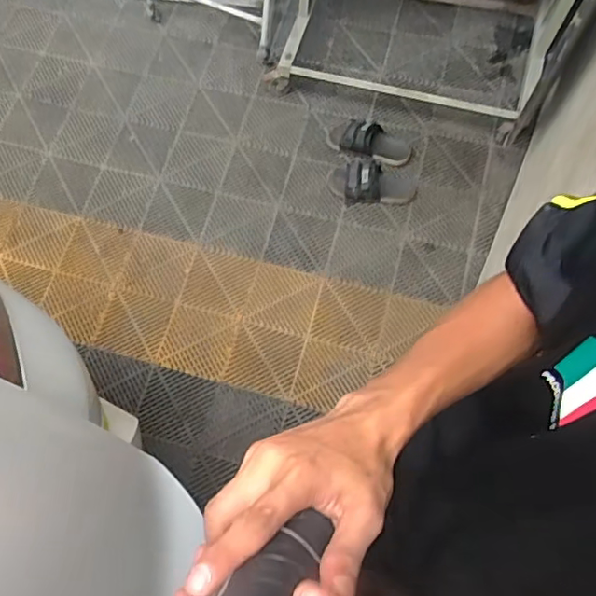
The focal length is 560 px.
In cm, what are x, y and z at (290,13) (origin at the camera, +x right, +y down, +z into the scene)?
(-3.2, -86.7, 180.5)

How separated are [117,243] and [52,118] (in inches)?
19.56

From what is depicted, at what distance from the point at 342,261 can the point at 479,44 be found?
0.813 metres

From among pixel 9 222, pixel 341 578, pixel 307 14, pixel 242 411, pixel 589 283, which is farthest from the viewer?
pixel 307 14

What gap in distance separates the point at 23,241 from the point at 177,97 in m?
0.664

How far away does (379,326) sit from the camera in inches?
59.85

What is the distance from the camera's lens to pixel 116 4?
1954mm

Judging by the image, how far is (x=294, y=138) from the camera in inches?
68.54

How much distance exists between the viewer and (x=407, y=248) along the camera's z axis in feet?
5.278

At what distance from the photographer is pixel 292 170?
5.592 feet

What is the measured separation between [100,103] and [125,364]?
87.6 cm

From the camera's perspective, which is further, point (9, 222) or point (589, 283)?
point (9, 222)

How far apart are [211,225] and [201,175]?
173 millimetres

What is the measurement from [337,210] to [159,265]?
537mm

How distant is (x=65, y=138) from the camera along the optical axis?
5.728 ft

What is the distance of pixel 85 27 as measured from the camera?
6.169 ft

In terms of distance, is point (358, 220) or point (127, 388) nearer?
point (127, 388)

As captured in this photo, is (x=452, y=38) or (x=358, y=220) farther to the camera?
(x=452, y=38)

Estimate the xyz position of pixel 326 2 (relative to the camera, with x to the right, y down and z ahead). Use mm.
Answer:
(80, -910, 1838)

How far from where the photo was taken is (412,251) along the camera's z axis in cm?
160.6

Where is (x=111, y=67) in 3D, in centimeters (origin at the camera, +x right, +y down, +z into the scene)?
(-60.9, -74.0, 182.6)

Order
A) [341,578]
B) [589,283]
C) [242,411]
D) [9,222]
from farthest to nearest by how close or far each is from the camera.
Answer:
[9,222] → [242,411] → [589,283] → [341,578]

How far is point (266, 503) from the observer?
29.4cm
